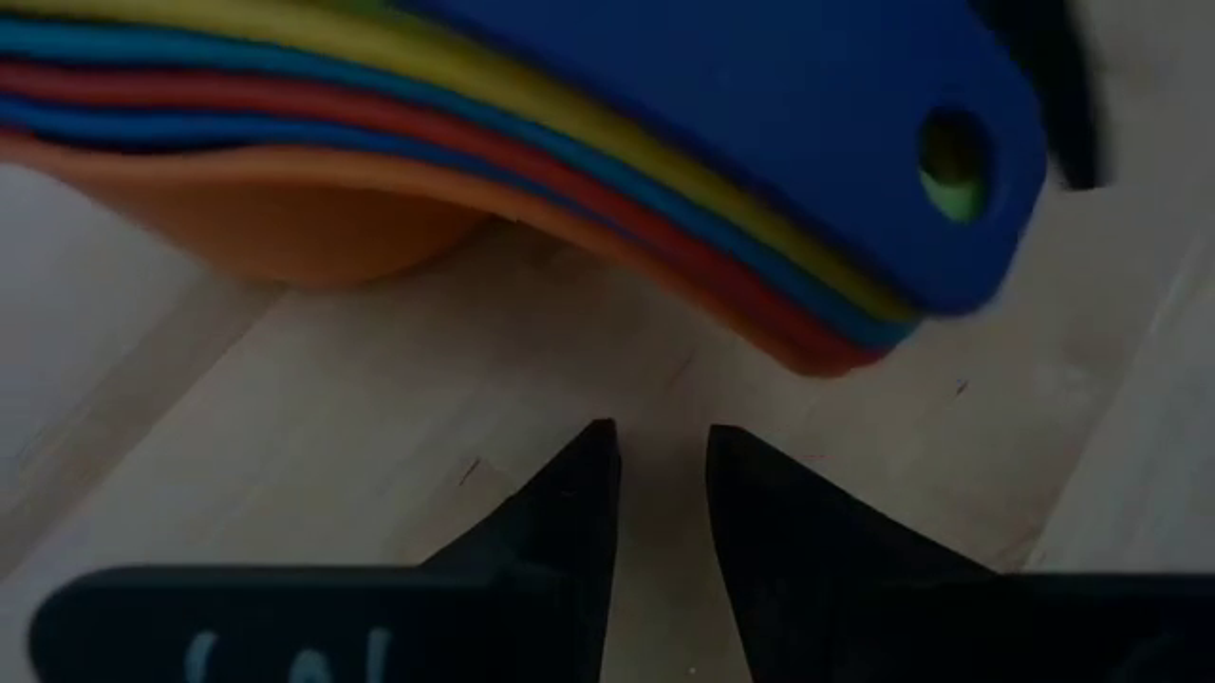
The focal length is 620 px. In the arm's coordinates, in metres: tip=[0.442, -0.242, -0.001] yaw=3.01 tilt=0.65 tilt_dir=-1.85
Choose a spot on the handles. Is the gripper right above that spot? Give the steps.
Handles: at (834, 226)
Where the gripper would land: (669, 453)
Gap right in the image ~ 0.003 m
Gap up in the image ~ 0.014 m
Image right, in the arm's axes = (cos(yaw), sin(yaw)) = (cos(3.01), sin(3.01)) = (-0.991, 0.131)
Image up, in the arm's axes = (-sin(yaw), cos(yaw)) = (-0.131, -0.991)
Move = gap right * image right + gap up * image up = 0.003 * (-0.991, 0.131) + 0.014 * (-0.131, -0.991) = (-0.005, -0.013) m
New position = tip + move = (0.442, -0.242) + (-0.005, -0.013) = (0.437, -0.255) m
Distance to move = sqrt((-0.005)**2 + (-0.013)**2) = 0.014 m
Lined up (within 0.02 m)? 0.014 < 0.02, so yes
